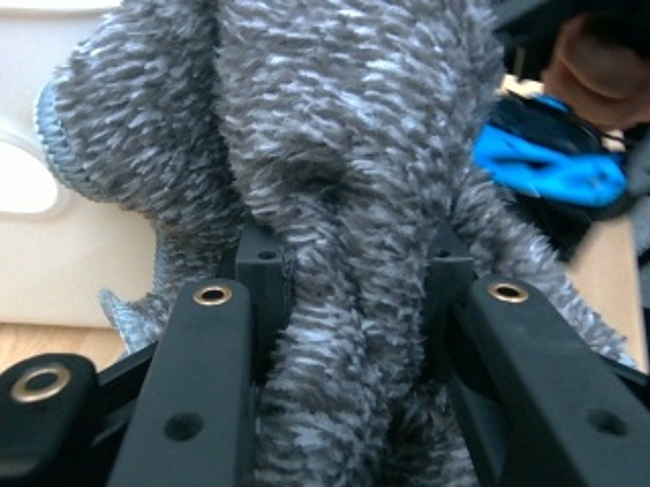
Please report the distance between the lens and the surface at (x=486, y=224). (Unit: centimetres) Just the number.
10.1
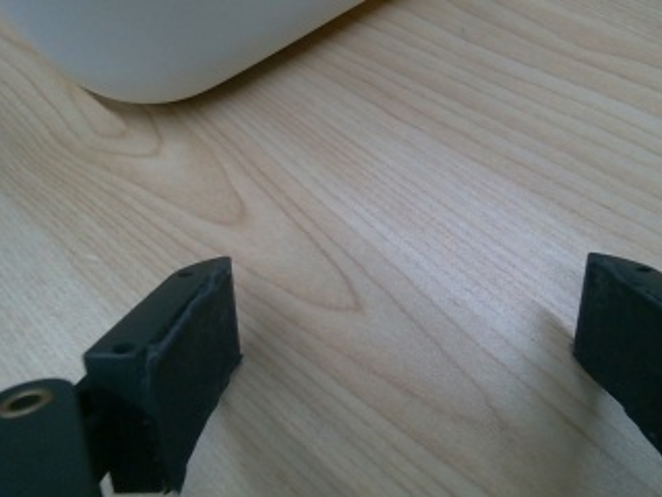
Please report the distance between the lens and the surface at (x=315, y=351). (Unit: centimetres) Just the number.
10.5
